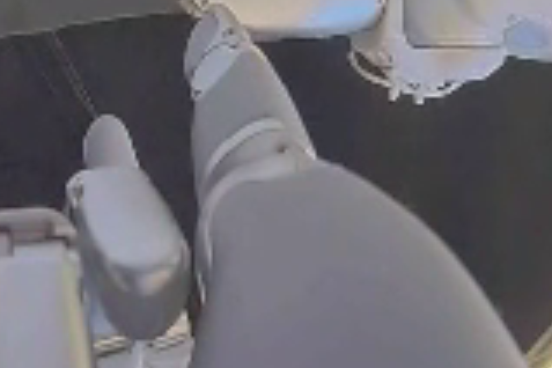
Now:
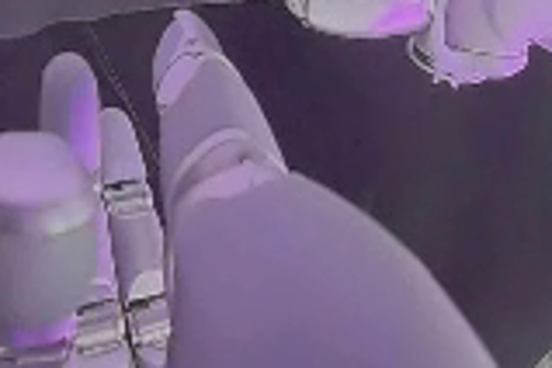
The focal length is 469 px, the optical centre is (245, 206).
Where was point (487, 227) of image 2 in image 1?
[459, 233]
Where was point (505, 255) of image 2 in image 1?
[477, 260]
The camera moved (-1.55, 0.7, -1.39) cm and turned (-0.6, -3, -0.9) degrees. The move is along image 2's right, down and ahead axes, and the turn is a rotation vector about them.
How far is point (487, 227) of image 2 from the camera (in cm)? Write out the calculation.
Same point in image 1: (459, 233)
Lens distortion: too large to triangulate
Depth ≈ 88.8 cm
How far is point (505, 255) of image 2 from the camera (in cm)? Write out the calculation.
Same point in image 1: (477, 260)
Lens distortion: too large to triangulate
Depth ≈ 89.0 cm
